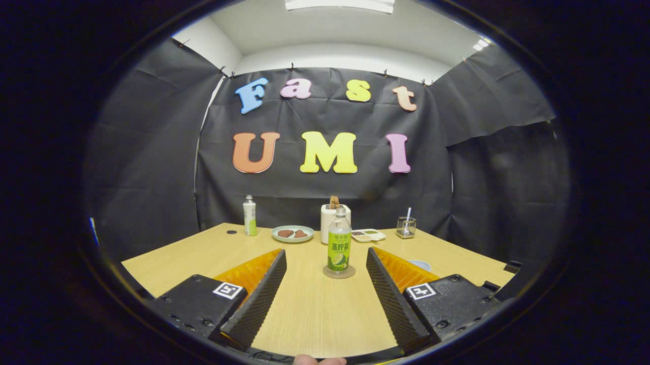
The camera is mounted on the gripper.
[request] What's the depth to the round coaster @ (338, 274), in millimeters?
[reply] Looks like 375 mm.
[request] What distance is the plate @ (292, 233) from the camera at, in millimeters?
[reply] 736 mm.
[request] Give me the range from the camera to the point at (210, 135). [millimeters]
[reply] Estimated at 833 mm.
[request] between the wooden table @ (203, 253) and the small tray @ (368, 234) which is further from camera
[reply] The small tray, it's more distant.
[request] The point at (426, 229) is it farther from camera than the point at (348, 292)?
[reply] Yes
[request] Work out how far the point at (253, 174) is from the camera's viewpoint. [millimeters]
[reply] Depth: 898 mm.
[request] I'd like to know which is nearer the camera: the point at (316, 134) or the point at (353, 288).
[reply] Should be the point at (353, 288).
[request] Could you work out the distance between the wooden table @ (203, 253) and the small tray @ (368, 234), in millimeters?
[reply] Just about 700 mm.
